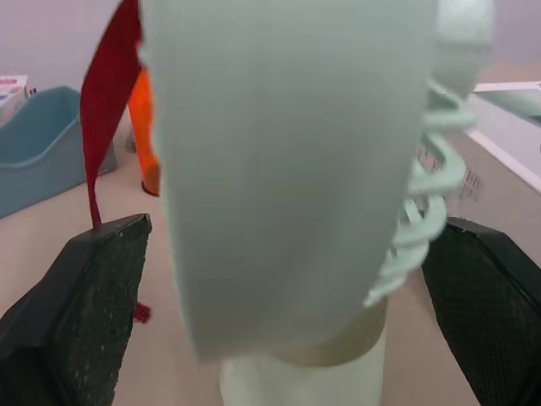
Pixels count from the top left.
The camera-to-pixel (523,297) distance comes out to 6.2 cm.
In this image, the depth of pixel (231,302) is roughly 6.5 cm.
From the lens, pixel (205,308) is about 6.5 cm away.
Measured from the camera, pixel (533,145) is 23.0 cm away.
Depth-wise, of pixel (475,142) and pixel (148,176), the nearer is pixel (475,142).
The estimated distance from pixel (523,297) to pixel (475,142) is 20.0 cm.
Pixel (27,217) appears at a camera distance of 29.2 cm.
